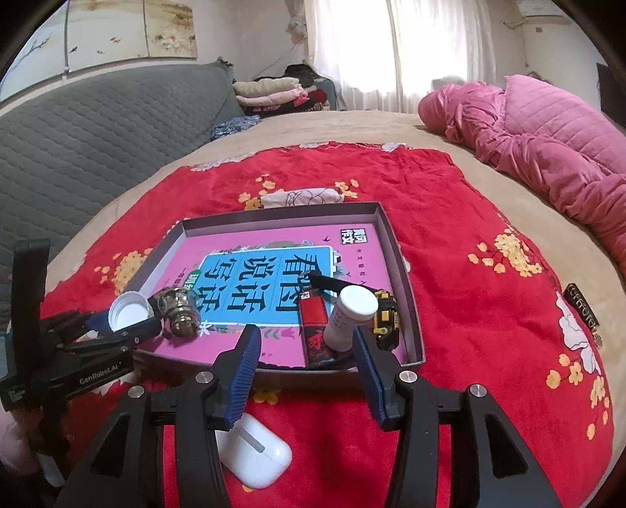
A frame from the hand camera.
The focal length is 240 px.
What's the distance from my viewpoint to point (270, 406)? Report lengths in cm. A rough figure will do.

It's about 16 centimetres away.

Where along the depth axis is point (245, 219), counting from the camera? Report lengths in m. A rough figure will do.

Around 0.34 metres.

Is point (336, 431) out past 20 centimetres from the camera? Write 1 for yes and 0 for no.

0

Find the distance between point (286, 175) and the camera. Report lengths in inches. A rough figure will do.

Looks like 18 inches.

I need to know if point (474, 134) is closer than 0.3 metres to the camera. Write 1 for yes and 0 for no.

0

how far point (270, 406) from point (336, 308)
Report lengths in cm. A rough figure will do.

Estimated: 9 centimetres.

